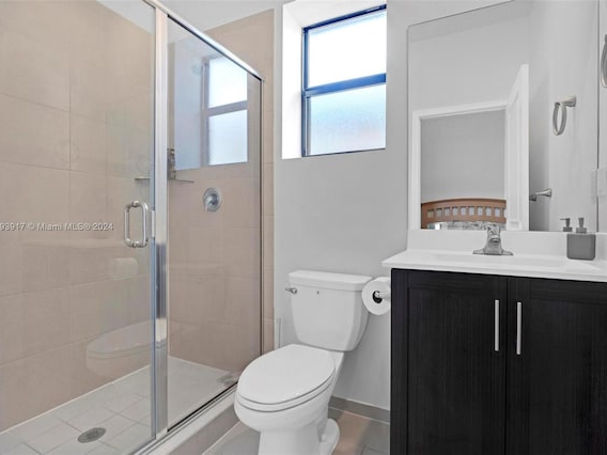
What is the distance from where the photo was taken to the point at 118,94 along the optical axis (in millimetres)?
1579

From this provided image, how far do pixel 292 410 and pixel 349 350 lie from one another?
1.87ft

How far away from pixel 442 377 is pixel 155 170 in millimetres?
1419

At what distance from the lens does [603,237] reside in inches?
46.6

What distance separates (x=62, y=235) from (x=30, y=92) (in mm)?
572

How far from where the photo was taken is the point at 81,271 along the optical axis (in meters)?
1.54

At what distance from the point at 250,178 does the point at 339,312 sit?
0.97 m

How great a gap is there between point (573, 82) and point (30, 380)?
98.6 inches

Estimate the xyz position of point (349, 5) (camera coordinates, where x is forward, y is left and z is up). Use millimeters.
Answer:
(2057, -282, 1330)

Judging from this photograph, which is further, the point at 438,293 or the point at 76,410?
the point at 76,410

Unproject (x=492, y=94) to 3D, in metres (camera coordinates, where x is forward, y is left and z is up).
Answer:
(1.53, -0.86, 0.60)

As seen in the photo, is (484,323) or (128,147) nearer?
(484,323)

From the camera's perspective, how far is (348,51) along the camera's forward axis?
2.13 meters

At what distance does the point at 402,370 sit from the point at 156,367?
107cm

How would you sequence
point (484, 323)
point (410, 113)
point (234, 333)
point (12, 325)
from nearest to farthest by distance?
point (484, 323)
point (12, 325)
point (410, 113)
point (234, 333)

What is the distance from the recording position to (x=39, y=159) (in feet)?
4.68

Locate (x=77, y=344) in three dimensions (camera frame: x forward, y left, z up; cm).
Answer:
(152, 96, -50)

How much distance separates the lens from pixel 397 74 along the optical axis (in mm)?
1741

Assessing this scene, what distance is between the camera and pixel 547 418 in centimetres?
101

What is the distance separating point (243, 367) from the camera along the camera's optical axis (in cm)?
208

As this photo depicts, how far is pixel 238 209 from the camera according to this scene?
80.6 inches

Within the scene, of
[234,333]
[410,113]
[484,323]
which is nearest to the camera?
[484,323]

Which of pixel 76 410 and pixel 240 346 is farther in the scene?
pixel 240 346
